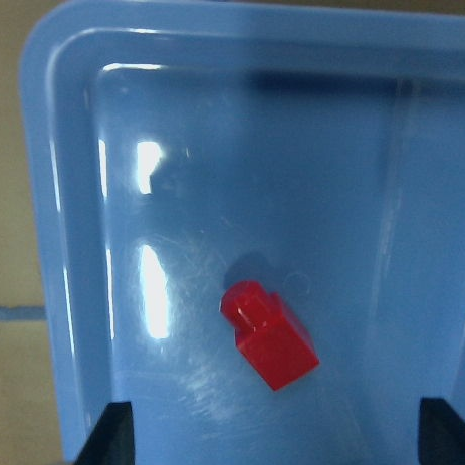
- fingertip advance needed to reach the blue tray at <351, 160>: 100 mm.
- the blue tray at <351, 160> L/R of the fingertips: Right.
